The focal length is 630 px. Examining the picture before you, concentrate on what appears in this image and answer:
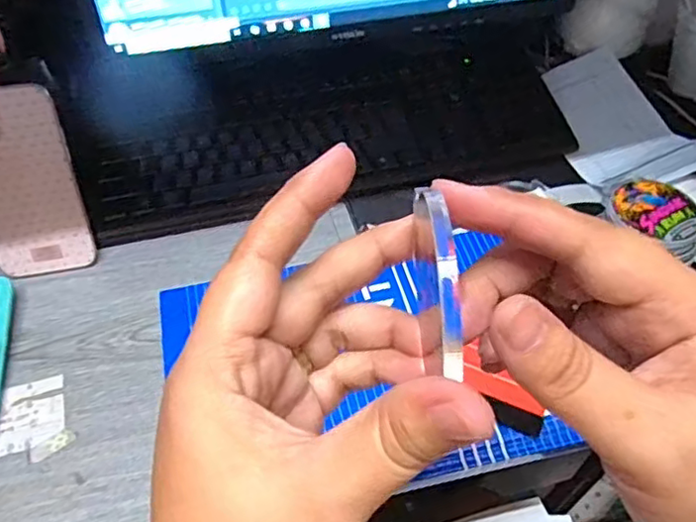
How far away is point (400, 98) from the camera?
608mm

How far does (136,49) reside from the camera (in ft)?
1.762

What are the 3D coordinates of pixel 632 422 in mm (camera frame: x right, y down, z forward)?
(74, 42, 166)

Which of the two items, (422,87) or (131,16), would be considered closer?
(131,16)

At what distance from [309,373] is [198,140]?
0.391m

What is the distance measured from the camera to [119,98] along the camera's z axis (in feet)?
1.808

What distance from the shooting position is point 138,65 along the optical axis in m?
0.545

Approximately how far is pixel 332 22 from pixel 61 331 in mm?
346

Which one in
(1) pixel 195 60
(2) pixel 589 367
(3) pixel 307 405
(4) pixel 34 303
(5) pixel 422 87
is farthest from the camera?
(5) pixel 422 87

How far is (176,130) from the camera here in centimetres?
57.3

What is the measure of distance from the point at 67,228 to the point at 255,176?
159 millimetres

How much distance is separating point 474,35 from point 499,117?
0.273ft

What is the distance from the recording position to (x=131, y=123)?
0.562 metres

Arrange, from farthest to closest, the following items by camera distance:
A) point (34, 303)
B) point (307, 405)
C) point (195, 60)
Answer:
point (195, 60) > point (34, 303) > point (307, 405)

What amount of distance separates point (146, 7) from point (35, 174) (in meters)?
0.167

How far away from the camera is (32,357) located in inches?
18.15

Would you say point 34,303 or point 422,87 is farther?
point 422,87

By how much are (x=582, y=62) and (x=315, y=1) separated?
298mm

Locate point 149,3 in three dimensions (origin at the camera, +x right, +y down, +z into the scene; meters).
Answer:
(-0.163, -0.212, 0.520)

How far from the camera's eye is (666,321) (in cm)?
17.6

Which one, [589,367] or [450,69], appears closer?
[589,367]

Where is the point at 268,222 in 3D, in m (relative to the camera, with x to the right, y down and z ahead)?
(-0.023, -0.011, 0.183)

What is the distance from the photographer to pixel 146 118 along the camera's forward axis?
22.21 inches
